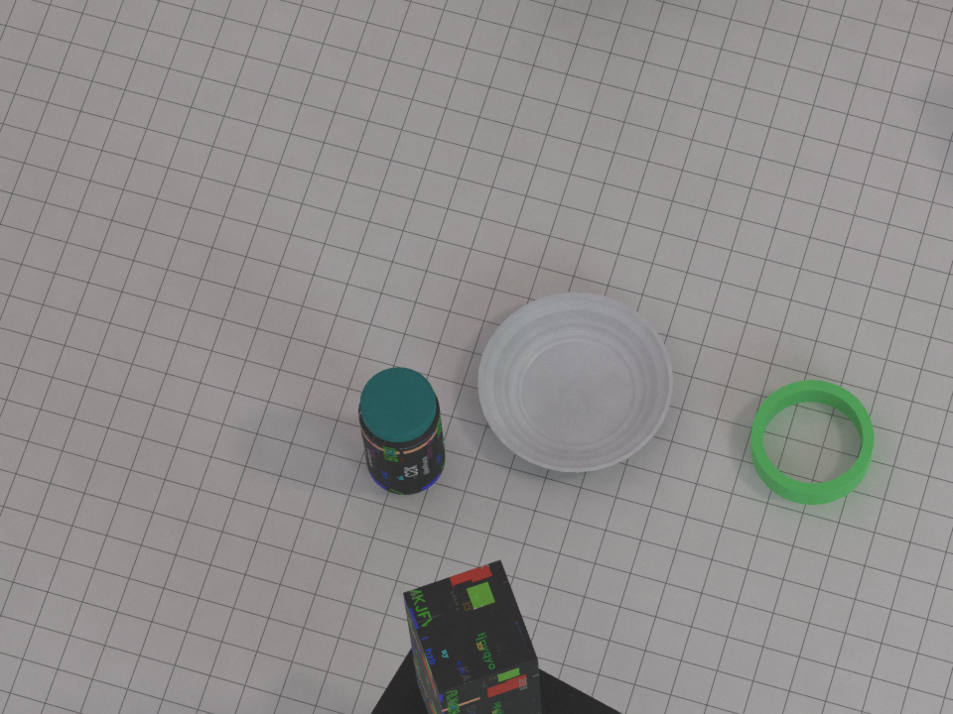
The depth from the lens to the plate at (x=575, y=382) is three hundred four centimetres.
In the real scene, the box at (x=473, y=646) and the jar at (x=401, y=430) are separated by thirty-two centimetres, point to point.
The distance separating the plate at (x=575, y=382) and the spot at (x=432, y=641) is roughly forty-seven centimetres.
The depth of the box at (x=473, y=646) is two hundred sixty-two centimetres.
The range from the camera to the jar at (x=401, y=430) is two hundred ninety-one centimetres.
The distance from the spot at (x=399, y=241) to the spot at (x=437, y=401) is twenty-one centimetres.
